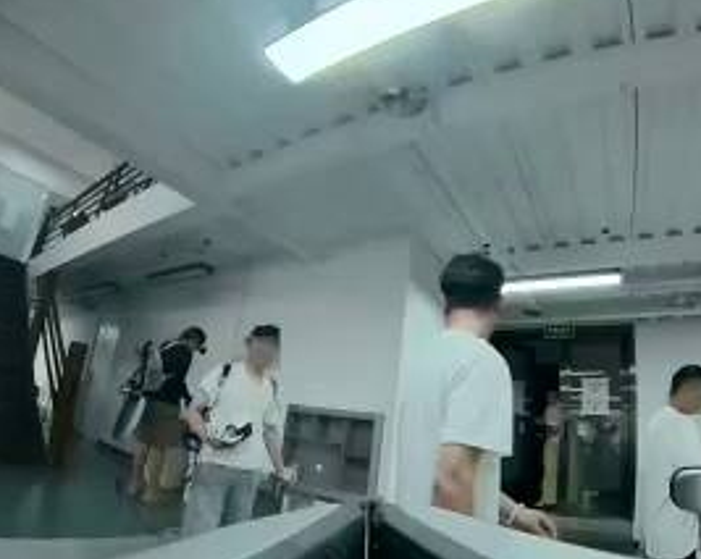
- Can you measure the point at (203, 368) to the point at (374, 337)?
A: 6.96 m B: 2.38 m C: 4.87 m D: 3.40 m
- B
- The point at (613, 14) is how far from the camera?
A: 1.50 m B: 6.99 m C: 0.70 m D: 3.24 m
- A
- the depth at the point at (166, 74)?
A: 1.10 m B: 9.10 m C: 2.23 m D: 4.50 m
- C
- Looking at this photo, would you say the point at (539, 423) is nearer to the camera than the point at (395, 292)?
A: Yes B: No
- B
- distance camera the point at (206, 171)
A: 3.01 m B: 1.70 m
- A
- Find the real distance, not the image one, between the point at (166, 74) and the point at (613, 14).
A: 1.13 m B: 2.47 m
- B
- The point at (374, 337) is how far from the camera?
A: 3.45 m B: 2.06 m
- A
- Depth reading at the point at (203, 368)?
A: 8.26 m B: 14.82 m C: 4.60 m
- C
